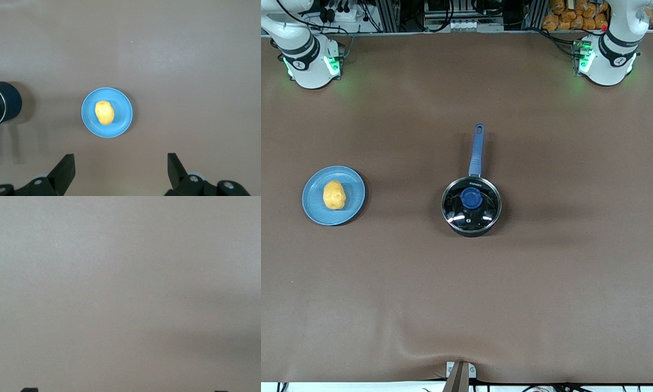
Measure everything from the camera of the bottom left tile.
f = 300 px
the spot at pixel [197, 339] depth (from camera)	567 millimetres
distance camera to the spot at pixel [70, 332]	574 millimetres
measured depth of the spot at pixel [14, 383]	587 millimetres
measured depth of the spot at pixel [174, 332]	567 millimetres
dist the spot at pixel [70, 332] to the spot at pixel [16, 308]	111 millimetres
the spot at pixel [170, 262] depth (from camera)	556 millimetres
